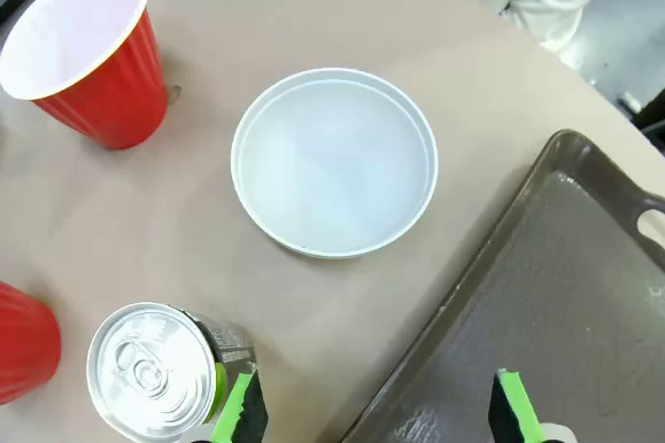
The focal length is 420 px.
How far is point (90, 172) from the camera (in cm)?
24.6
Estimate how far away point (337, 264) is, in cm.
25.7
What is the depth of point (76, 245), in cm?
23.6
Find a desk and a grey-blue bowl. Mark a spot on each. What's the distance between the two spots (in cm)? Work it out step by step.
Desk: pixel (151, 238), depth ≈ 24.5 cm
Grey-blue bowl: pixel (334, 164), depth ≈ 26.6 cm
Gap in the image plane ≈ 12.9 cm
Depth gap = 26.6 - 24.5 = 2.1 cm
Straight-line distance = √(gap in the image plane² + depth gap²) = √(12.9² + 2.1²) = 13.1 cm
